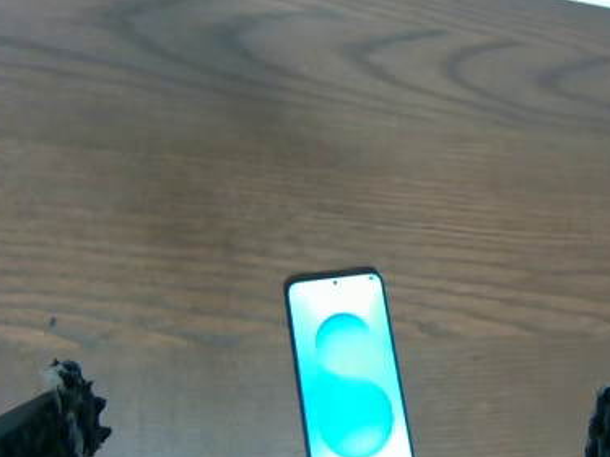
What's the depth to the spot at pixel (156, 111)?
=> Around 411 millimeters.
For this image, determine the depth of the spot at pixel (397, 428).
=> Around 370 millimeters.
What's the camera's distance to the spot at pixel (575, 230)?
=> Around 461 millimeters.
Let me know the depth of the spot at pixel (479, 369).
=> Around 403 millimeters.
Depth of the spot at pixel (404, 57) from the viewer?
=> Around 474 millimeters.
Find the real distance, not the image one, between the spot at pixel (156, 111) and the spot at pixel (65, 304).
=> Around 155 millimeters.
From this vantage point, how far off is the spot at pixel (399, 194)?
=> Around 433 millimeters.
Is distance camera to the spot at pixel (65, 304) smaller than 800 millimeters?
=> Yes.
